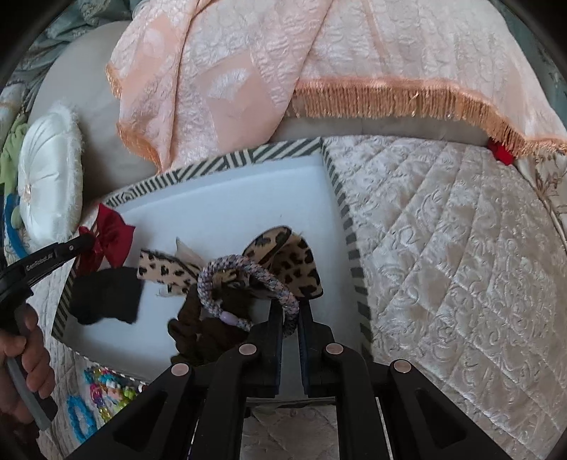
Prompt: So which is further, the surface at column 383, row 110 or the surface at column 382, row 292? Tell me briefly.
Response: That would be the surface at column 383, row 110.

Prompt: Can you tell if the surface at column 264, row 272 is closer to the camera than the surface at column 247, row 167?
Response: Yep

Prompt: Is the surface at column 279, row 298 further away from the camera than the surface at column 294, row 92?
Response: Nope

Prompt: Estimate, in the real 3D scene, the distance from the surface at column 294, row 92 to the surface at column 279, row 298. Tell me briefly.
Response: About 0.253 metres, straight-line.

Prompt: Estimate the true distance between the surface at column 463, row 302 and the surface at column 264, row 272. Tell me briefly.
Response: ~0.145 metres

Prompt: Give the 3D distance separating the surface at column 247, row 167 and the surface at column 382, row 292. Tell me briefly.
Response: That's roughly 0.192 metres.

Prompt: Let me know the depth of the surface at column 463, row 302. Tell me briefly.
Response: Depth: 0.119 metres.

